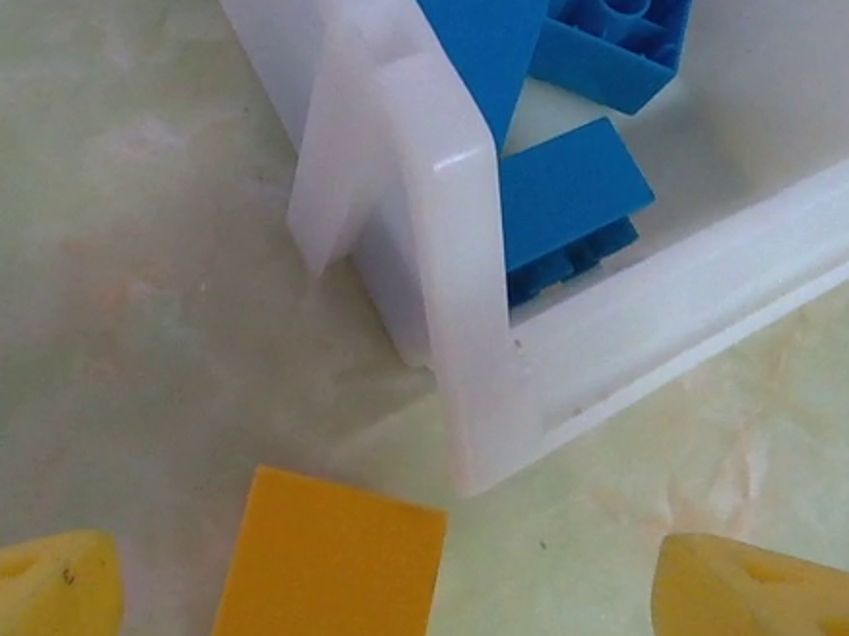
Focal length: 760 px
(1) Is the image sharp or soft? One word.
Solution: Soft
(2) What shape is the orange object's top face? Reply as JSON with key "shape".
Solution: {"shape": "rectangular"}
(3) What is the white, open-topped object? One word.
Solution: Bin
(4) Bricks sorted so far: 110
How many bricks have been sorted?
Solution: 110 bricks
(5) Horizontal and vertical move so the jaws point at the lone orange-yellow brick at pixel x=322, y=623? In cm, please. Answer in JSON. Count left and up as positive.
Solution: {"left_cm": 0.9, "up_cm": -2.7}
